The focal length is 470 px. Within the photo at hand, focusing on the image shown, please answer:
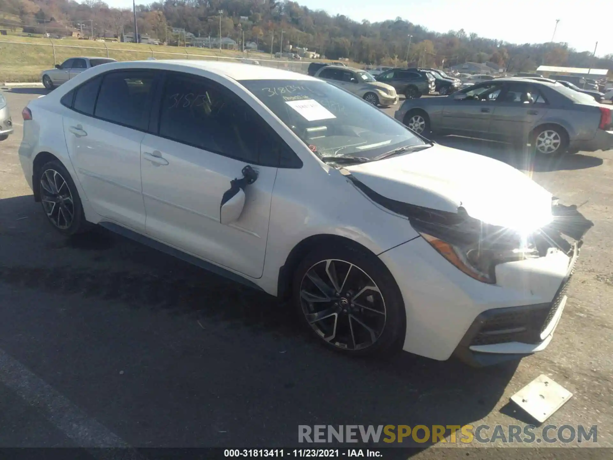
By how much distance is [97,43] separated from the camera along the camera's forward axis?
4459 centimetres

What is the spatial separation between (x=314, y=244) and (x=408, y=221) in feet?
2.14

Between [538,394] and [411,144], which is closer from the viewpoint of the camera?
[538,394]

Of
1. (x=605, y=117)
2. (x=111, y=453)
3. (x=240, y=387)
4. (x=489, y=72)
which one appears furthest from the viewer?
(x=489, y=72)

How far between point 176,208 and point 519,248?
2408 millimetres

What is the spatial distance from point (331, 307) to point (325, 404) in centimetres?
62

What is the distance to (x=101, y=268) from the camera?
4164mm

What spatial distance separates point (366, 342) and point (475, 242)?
0.93m

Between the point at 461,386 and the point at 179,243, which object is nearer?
the point at 461,386

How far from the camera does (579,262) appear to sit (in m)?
4.76

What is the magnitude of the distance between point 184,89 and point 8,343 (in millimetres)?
2178

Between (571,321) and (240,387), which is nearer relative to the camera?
(240,387)

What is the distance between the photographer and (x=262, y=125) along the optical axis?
3219 millimetres

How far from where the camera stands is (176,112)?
3.66 meters

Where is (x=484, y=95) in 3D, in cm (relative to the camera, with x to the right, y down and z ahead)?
(406, -307, 1065)

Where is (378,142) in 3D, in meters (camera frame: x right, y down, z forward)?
(0.57, -0.69, 3.68)

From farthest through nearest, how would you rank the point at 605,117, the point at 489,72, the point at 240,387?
the point at 489,72 > the point at 605,117 > the point at 240,387

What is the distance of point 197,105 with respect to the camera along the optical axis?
11.8ft

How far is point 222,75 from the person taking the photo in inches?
139

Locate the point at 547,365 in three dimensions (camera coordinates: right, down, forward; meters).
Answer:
(1.59, 0.90, 3.09)

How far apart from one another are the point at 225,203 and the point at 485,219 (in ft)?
5.35

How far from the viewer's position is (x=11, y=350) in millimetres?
2979

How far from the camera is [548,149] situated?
9945 millimetres
